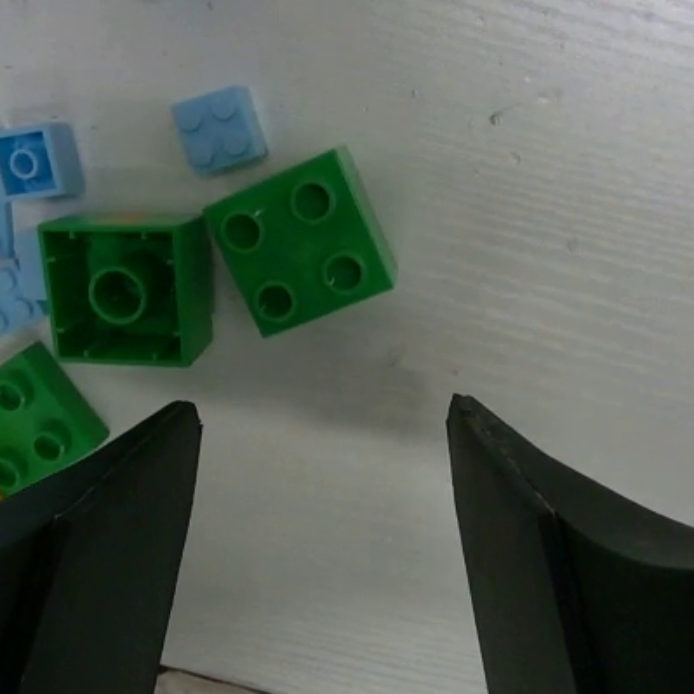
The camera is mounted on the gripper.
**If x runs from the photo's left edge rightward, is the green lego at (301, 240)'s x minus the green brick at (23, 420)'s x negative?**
no

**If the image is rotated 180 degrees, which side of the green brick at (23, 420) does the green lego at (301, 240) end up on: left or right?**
left

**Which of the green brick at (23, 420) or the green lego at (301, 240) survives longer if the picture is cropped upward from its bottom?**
the green lego

